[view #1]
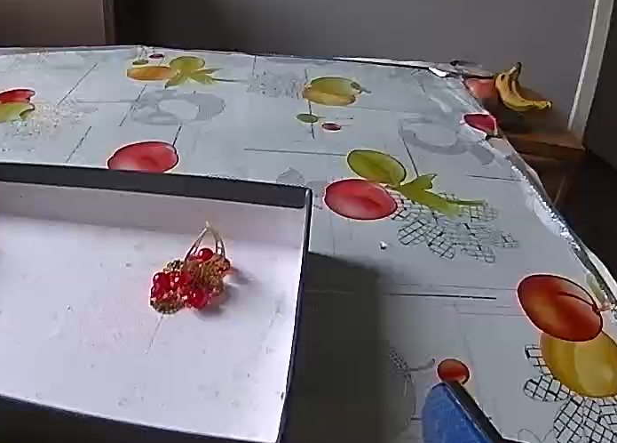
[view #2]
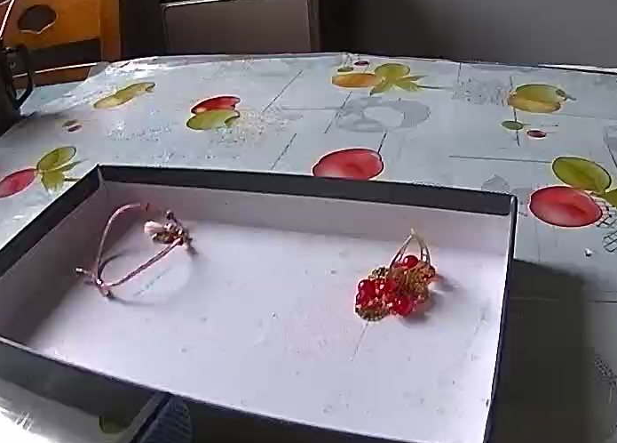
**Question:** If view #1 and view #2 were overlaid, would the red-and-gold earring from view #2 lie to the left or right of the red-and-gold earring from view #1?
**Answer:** right

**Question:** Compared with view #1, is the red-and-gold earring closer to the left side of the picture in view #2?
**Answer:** no

